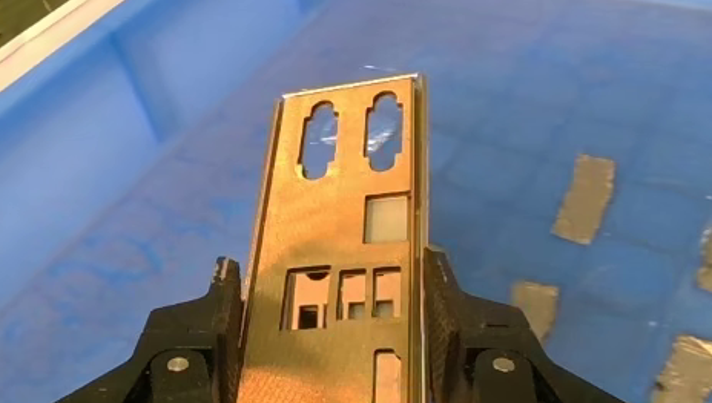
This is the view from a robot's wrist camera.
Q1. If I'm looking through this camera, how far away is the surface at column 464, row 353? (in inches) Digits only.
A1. 4.8

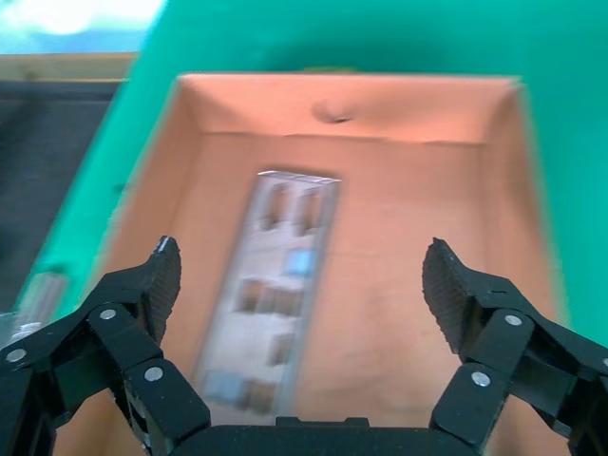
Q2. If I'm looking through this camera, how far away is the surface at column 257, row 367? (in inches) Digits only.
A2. 8.8

